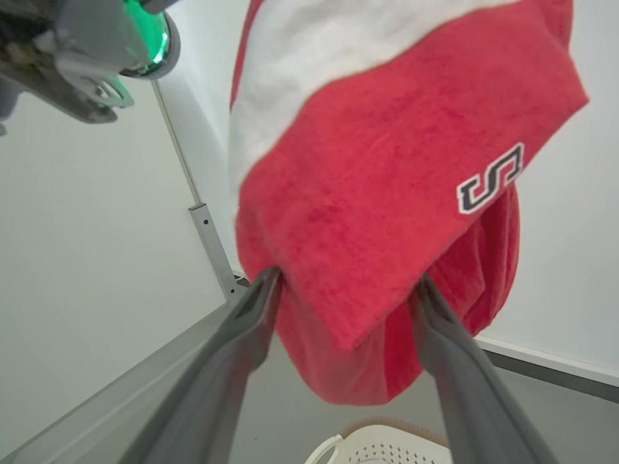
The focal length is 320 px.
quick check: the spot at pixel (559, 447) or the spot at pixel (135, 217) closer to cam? spot at pixel (559, 447)
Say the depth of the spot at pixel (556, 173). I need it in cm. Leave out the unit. 42.7
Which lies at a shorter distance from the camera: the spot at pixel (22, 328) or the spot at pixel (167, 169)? spot at pixel (22, 328)
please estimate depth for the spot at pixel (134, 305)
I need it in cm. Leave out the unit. 77.0
